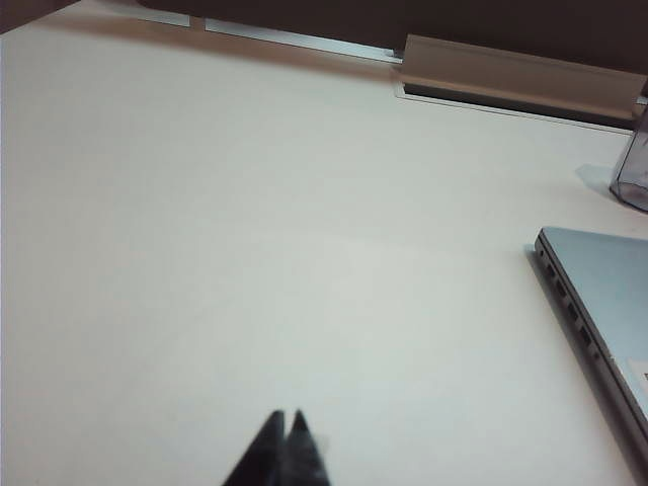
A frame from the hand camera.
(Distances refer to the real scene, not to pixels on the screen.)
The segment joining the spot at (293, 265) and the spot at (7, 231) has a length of 18.7 cm.
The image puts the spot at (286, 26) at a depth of 70.9 cm.
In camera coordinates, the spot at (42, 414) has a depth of 21.0 cm.
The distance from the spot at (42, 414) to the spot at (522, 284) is 30.4 cm.
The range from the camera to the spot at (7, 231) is 30.0 cm.
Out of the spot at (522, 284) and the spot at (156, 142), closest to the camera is the spot at (522, 284).
